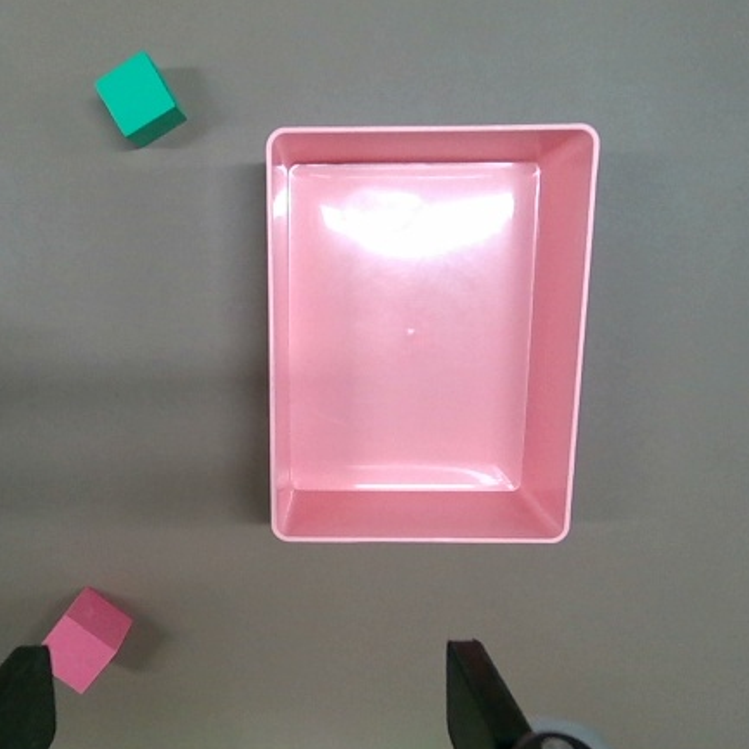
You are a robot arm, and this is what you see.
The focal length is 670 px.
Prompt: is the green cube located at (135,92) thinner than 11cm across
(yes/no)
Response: Yes.

